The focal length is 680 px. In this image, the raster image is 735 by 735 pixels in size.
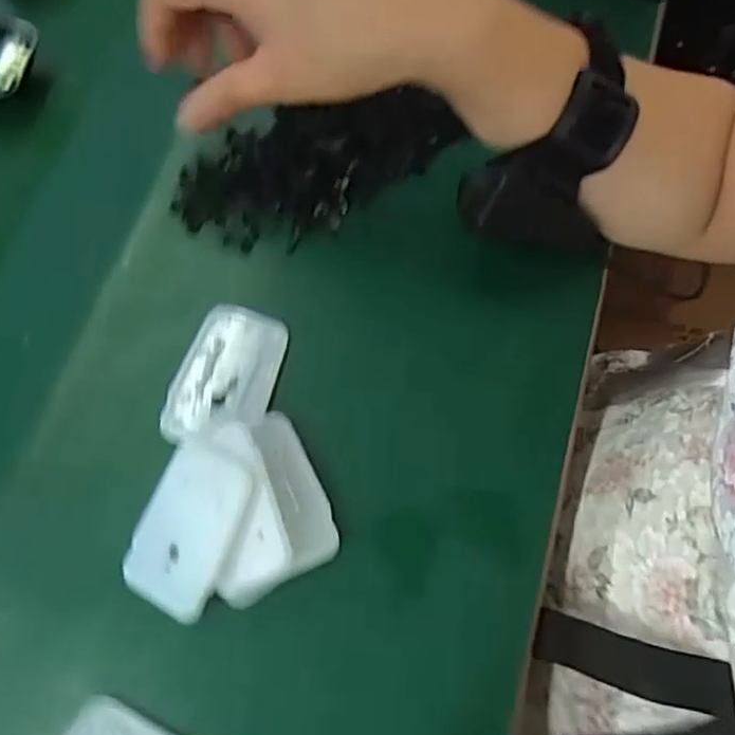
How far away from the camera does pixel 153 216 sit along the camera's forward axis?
358 mm

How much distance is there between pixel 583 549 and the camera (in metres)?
0.36

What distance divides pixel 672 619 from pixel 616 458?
0.09 meters

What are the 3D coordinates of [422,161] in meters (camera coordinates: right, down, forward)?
(0.031, -0.115, 0.372)

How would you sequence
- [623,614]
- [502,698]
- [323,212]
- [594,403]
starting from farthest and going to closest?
[594,403], [323,212], [623,614], [502,698]

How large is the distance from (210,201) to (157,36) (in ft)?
0.28

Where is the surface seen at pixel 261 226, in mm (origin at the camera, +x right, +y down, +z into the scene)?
(-56, -75, 360)

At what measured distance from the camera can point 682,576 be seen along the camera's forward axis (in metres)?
0.31

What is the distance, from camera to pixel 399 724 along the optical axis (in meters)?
0.29

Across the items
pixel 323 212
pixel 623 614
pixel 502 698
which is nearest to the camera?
pixel 502 698

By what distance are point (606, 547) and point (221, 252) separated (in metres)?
0.25

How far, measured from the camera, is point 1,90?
14.26 inches

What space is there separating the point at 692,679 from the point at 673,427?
0.12 meters

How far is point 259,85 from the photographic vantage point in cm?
28.7

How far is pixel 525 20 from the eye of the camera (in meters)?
0.28

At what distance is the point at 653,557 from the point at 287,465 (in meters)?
0.18

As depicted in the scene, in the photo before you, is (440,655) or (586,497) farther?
(586,497)

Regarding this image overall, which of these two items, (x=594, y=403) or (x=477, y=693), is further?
(x=594, y=403)

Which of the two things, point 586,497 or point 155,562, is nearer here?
point 155,562

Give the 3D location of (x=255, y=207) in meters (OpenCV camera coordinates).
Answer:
(-0.060, -0.086, 0.365)

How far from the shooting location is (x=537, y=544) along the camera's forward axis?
31.8cm

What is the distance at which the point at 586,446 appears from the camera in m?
0.40
